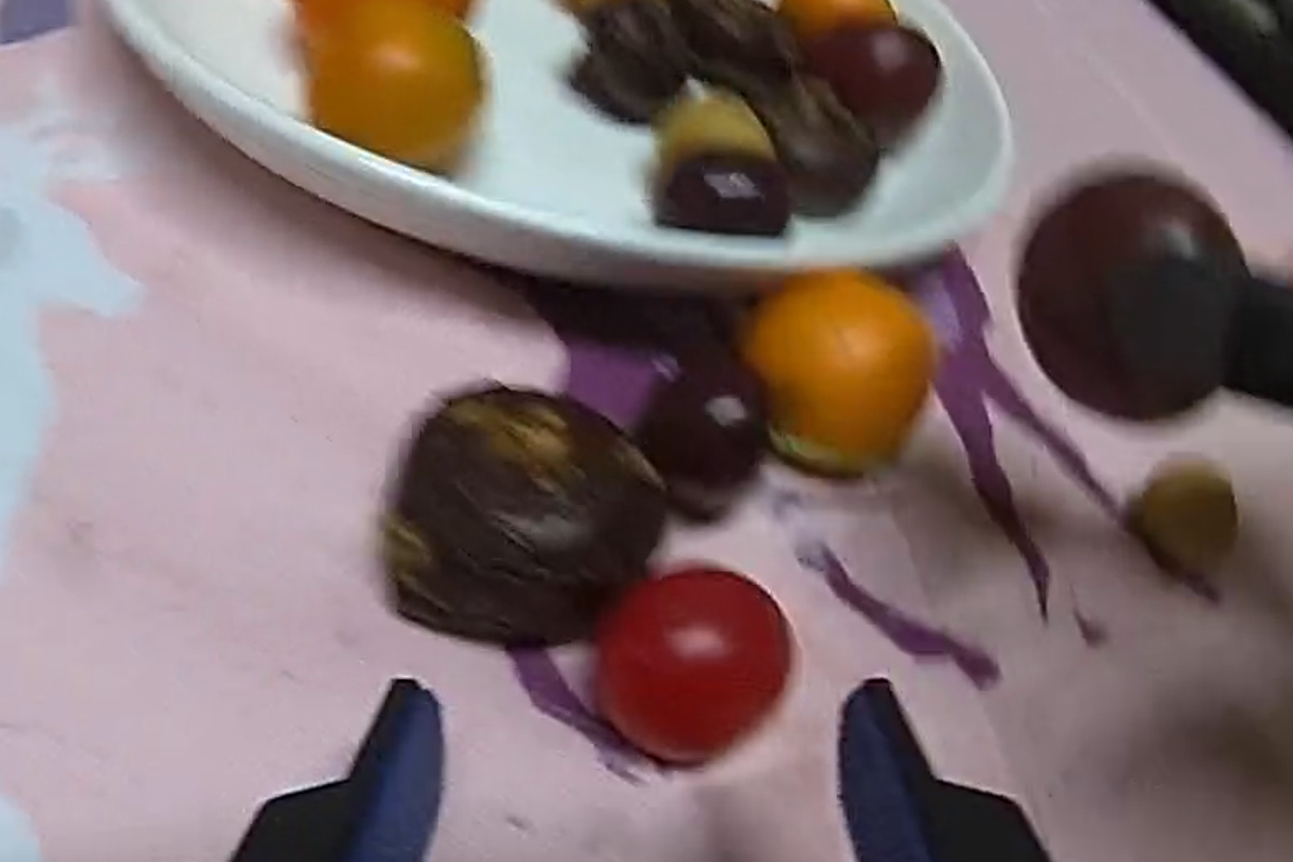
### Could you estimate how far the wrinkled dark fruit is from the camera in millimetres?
~148 mm.

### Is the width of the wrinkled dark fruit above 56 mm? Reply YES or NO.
NO.

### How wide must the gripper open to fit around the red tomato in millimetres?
~28 mm.

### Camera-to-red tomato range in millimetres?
~139 mm.

